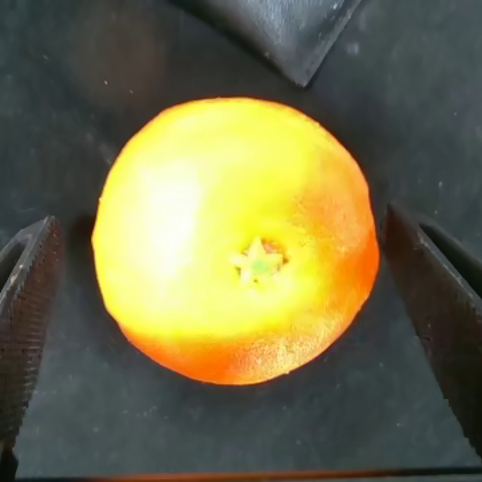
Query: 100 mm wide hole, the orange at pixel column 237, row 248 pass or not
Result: yes
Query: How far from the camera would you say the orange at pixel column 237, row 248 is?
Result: 8.9 cm
